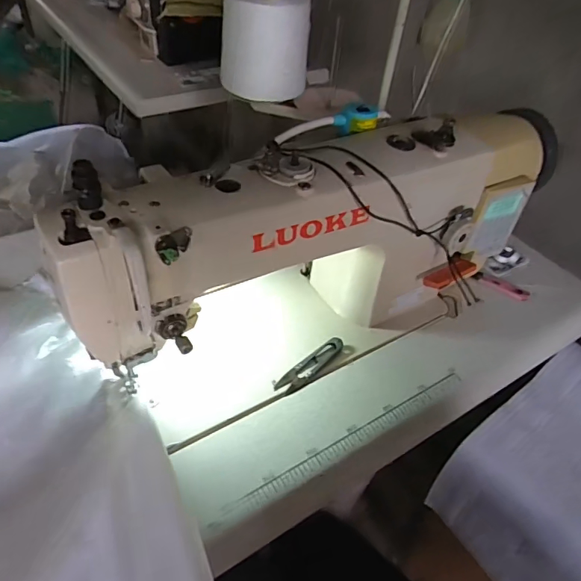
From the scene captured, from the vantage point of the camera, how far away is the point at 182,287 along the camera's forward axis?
391 millimetres

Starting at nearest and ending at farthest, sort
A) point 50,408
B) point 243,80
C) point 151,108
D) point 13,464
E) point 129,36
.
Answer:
1. point 13,464
2. point 50,408
3. point 243,80
4. point 151,108
5. point 129,36

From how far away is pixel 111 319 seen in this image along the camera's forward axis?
0.374m

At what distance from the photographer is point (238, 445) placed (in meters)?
0.470

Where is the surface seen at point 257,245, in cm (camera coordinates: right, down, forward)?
(-2.8, -3.9, 40.8)

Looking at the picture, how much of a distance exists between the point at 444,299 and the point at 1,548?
0.563 metres

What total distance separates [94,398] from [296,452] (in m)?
0.209

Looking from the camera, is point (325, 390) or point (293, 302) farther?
point (293, 302)

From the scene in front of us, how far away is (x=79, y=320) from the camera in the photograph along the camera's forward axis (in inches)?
14.20

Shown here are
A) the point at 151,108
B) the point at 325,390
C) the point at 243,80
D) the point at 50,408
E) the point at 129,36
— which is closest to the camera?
the point at 50,408

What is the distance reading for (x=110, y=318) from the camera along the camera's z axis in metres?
0.374

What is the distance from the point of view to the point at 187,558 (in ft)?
1.188

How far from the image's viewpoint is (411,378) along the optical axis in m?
0.560

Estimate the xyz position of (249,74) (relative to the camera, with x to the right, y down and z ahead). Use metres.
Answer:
(-0.072, -0.381, 0.845)

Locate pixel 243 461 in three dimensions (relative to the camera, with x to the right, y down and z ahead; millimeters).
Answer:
(-45, 164, 458)

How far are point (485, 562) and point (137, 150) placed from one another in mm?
2081

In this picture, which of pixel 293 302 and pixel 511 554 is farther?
pixel 511 554

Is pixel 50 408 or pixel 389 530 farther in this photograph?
pixel 389 530

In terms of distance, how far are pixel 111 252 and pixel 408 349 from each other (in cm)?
37.6

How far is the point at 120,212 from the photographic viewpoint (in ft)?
1.183

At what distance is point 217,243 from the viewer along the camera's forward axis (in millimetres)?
383

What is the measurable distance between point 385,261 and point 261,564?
451 mm

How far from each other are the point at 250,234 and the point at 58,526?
0.282 meters
